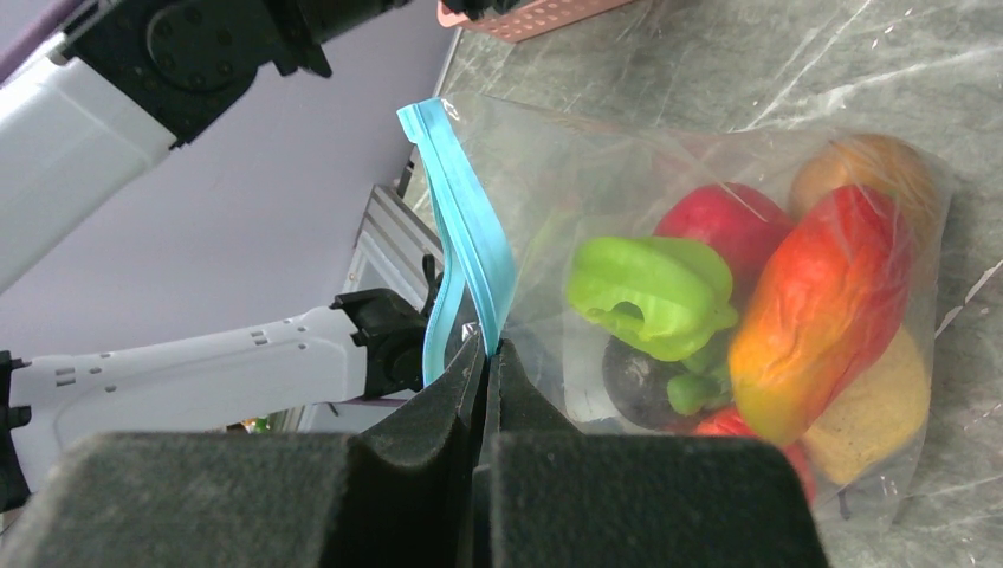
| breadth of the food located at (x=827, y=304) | 6.0 cm |
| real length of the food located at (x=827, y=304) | 10.1 cm |
